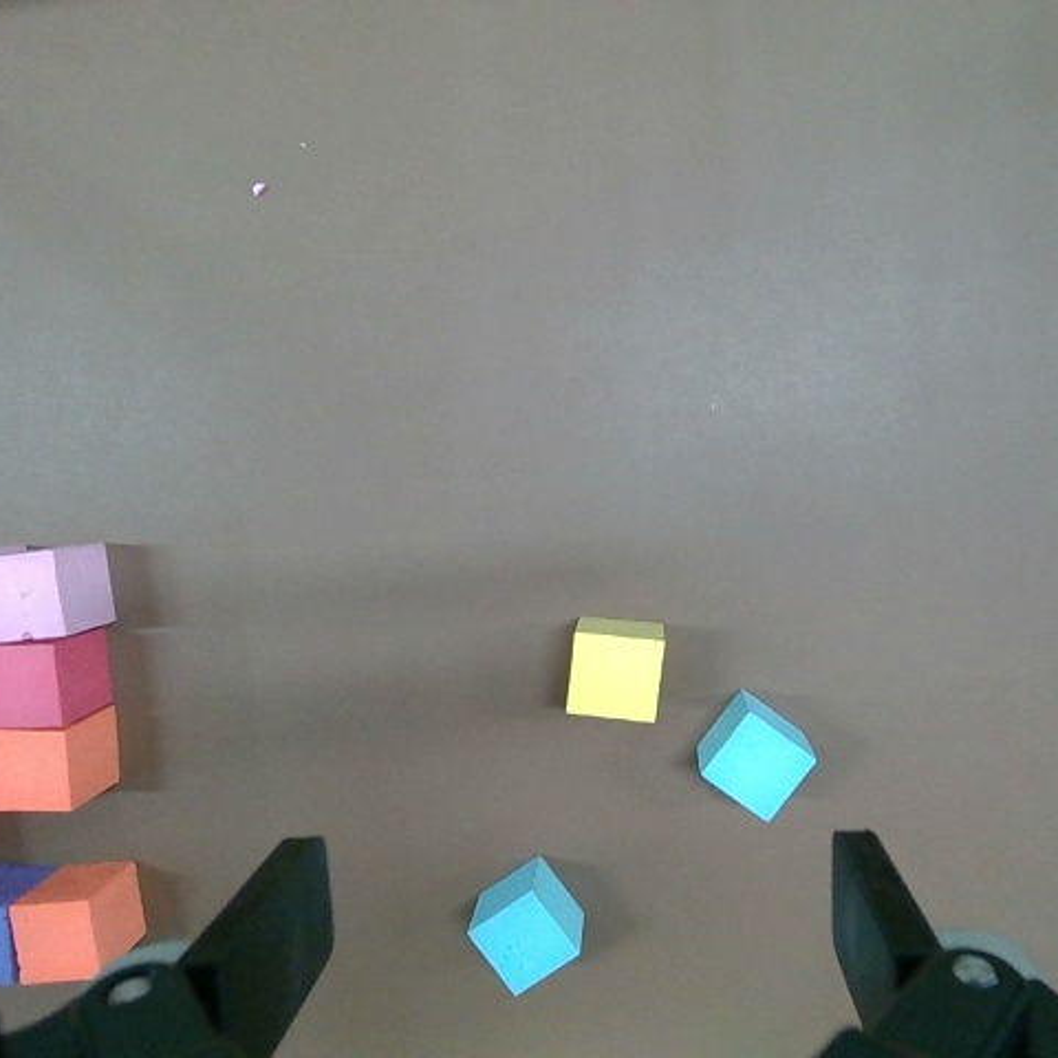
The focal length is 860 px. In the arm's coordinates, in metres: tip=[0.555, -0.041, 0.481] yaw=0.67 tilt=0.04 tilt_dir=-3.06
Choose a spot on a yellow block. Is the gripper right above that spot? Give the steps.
Yellow block: at (618, 655)
Where the gripper would land: (641, 551)
Gap right in the image: about -0.015 m
Gap up in the image: about -0.064 m
Image right, in the arm's axes = (cos(yaw), sin(yaw)) = (cos(0.67), sin(0.67)) = (0.784, 0.621)
Image up, in the arm's axes = (-sin(yaw), cos(yaw)) = (-0.621, 0.784)
Move = gap right * image right + gap up * image up = -0.015 * (0.784, 0.621) + (-0.064) * (-0.621, 0.784) = (0.028, -0.059) m
New position = tip + move = (0.555, -0.041) + (0.028, -0.059) = (0.583, -0.100) m
Length of the move = sqrt(0.028^2 + (-0.059)^2) = 0.065 m
Lined up (within 0.02 m)? 0.065 >= 0.02, so no
